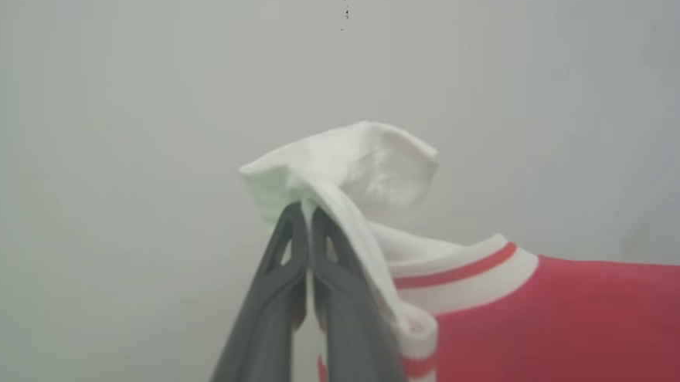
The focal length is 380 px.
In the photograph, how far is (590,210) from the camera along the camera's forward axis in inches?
24.23

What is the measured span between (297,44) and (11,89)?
0.295m

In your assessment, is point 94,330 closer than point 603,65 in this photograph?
Yes

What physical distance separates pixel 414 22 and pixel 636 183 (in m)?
0.474

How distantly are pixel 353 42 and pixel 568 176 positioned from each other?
390 millimetres

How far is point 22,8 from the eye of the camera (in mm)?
348

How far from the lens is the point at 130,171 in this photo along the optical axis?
40.7 centimetres

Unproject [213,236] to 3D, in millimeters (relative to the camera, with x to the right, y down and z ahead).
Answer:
(-150, 54, 447)

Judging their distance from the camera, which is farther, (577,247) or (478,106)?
(577,247)

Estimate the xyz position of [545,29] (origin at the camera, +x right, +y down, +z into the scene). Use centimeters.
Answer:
(27.6, -21.7, 51.2)

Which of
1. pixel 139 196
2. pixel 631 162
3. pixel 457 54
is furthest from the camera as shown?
pixel 631 162

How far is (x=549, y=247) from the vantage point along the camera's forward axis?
0.605 metres

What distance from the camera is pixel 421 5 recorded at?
0.463 meters

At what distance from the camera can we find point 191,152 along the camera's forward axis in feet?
1.384

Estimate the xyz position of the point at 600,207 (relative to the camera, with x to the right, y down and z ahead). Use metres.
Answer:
(0.420, 0.026, 0.621)

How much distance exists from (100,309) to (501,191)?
54.1 centimetres

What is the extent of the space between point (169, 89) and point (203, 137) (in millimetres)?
62

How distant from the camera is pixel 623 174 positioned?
0.620 m

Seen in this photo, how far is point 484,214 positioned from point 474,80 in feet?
0.622

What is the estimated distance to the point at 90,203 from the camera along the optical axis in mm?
399

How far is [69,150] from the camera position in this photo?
1.263 ft

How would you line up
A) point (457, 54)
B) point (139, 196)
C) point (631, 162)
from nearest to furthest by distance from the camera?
point (139, 196), point (457, 54), point (631, 162)

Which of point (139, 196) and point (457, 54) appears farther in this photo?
point (457, 54)
